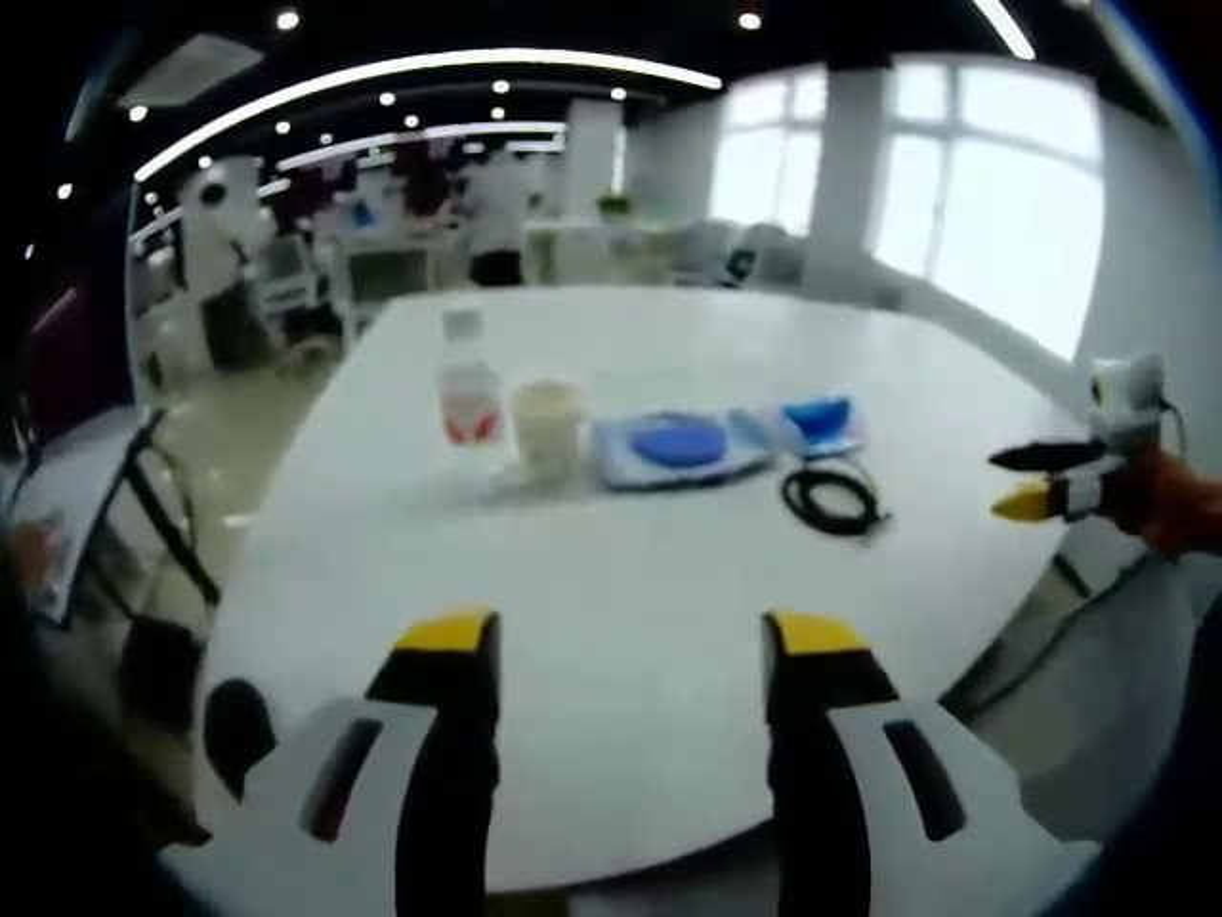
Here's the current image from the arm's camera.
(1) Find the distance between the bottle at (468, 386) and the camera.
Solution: 30.5cm
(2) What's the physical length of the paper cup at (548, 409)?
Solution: 9.7cm
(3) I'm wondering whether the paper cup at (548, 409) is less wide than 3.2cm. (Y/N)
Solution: N
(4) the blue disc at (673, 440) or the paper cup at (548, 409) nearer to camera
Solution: the paper cup
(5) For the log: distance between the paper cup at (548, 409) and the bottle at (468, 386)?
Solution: 7.8cm
